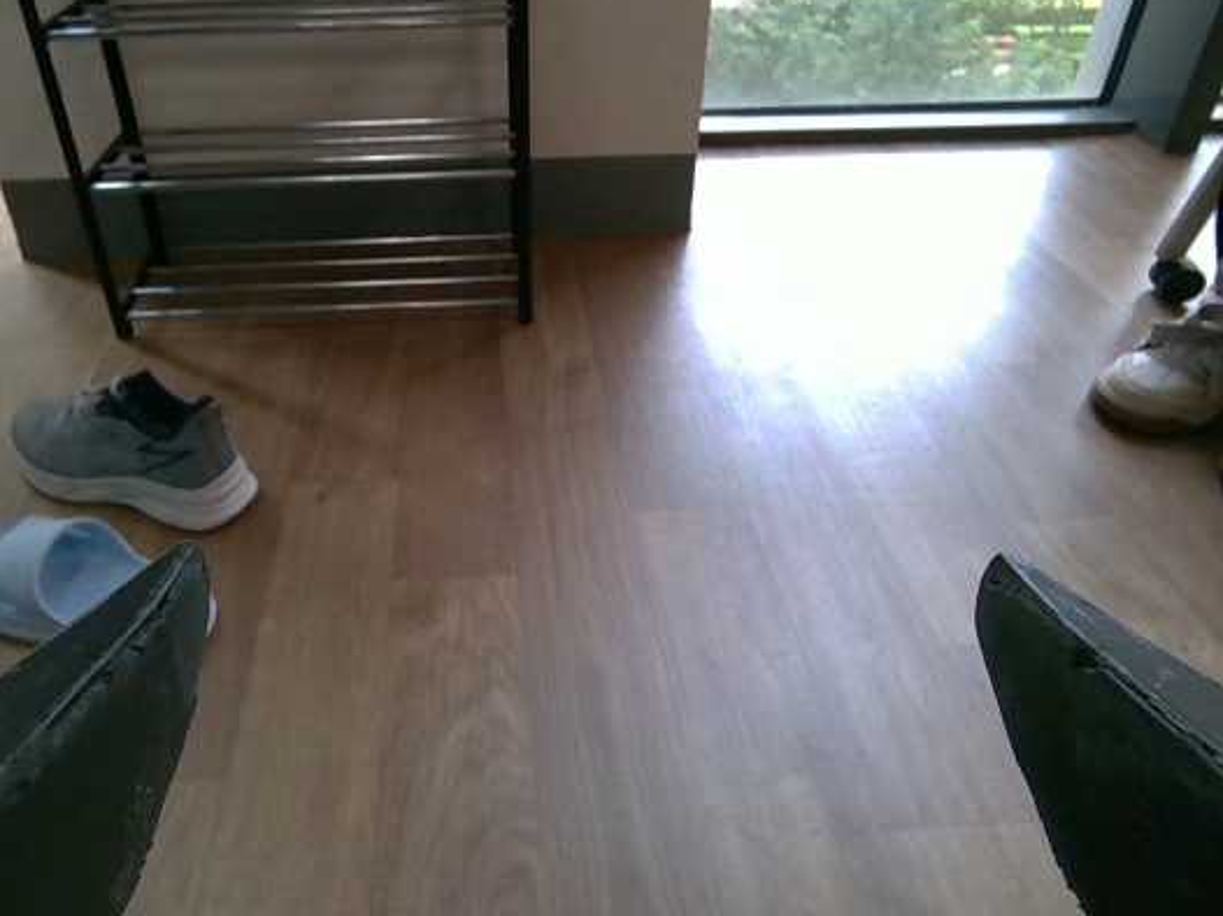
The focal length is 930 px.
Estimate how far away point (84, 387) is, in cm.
102.9
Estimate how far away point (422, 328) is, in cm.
113.0
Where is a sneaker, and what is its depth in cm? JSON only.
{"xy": [133, 445], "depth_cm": 83.2}
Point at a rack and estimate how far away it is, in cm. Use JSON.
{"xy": [428, 270], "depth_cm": 124.9}
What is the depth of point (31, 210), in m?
1.26
